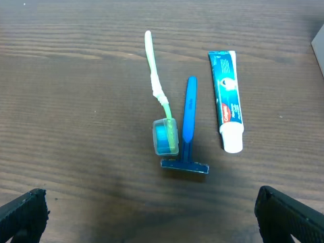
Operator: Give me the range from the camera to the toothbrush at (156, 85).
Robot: 258 millimetres from the camera.
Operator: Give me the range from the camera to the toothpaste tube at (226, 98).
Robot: 225 millimetres from the camera.
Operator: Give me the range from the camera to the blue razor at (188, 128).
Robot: 217 millimetres from the camera.
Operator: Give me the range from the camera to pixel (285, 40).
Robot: 303 millimetres from the camera.
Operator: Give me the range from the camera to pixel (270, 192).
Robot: 88 millimetres from the camera.
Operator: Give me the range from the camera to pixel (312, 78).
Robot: 266 millimetres from the camera.
